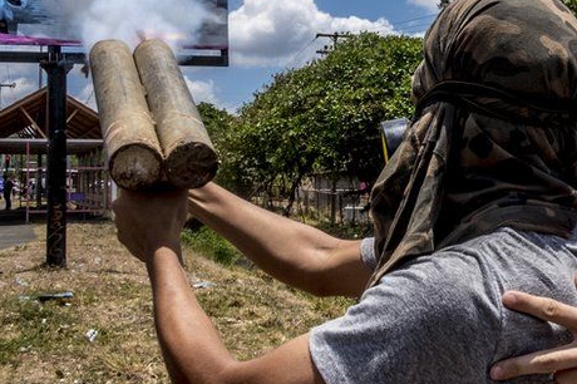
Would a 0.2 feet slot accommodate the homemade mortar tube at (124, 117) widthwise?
no

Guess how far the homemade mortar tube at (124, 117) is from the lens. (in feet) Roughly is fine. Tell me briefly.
About 6 feet.

